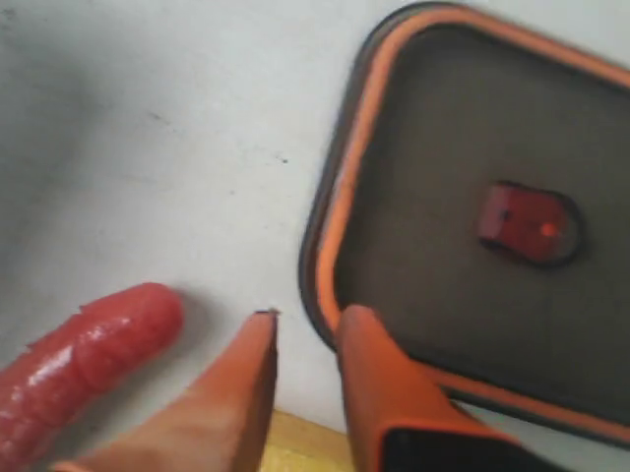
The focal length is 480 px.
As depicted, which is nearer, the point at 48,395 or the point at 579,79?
the point at 48,395

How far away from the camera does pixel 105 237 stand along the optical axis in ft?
0.571

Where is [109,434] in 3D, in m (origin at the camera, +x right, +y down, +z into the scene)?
(-0.073, 0.078, 0.175)

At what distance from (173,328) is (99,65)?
0.097m

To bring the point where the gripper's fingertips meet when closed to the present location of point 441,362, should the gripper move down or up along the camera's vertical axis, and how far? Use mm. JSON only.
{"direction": "down", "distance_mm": 30}

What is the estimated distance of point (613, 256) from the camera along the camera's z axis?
0.734 ft

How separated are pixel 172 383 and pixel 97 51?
122mm

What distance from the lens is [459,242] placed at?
207 millimetres

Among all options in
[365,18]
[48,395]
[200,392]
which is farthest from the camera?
[365,18]

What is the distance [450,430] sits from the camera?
0.069m

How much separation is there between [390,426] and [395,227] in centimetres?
13.3

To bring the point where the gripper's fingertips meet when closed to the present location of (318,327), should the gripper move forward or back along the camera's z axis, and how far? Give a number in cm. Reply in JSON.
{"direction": "forward", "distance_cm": 6.9}

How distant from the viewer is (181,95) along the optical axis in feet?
0.589

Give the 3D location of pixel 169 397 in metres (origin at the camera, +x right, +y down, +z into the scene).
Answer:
(-0.053, 0.067, 0.180)

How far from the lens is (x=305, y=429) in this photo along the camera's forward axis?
0.603ft

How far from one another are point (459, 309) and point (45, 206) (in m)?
0.165

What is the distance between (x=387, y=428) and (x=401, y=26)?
163 mm

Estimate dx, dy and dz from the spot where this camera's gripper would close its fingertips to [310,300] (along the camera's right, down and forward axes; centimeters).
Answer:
(-0.1, 0.1, 6.8)

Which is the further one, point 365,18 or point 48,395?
point 365,18

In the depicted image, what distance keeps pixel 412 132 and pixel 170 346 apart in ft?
0.418

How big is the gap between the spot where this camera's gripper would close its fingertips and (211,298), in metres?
0.072

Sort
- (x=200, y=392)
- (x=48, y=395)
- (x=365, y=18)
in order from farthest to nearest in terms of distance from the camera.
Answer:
(x=365, y=18)
(x=48, y=395)
(x=200, y=392)

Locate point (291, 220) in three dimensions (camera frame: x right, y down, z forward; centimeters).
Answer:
(-0.8, 0.2, 18.8)

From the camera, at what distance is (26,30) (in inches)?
6.62

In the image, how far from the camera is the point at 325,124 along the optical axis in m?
0.191

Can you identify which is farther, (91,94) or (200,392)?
(91,94)

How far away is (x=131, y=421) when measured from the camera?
177 mm
